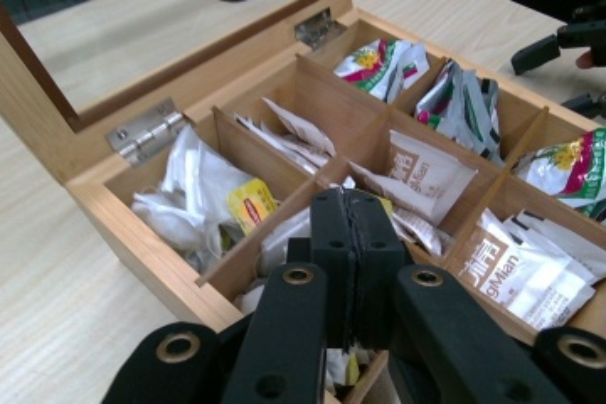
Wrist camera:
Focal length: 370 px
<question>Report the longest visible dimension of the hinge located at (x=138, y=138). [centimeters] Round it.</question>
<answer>Approximately 4 cm.</answer>
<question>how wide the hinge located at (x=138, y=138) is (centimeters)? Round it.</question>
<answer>roughly 2 cm</answer>
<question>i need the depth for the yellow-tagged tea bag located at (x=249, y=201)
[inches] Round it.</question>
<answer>That's 7 in.</answer>
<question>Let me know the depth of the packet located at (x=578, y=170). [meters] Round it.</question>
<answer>Estimated at 0.20 m.</answer>
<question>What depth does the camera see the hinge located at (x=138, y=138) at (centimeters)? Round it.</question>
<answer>About 18 cm from the camera.</answer>
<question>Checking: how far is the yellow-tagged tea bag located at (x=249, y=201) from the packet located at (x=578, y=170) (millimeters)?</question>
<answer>Close to 179 mm.</answer>
